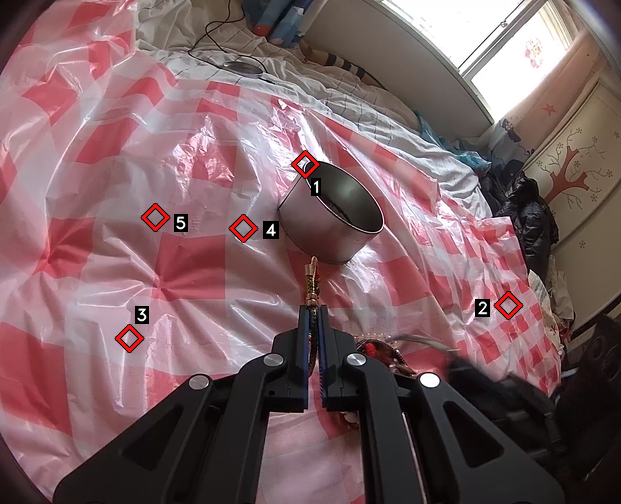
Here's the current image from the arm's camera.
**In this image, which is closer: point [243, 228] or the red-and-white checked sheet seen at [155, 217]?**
The red-and-white checked sheet seen at [155, 217]

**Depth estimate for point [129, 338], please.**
Approx. 103mm

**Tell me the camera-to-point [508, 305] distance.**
Approx. 473mm

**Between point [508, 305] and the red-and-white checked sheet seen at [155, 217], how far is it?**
Approx. 754mm

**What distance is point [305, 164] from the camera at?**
Approx. 219mm

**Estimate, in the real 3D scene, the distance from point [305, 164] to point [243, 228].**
Approx. 86mm

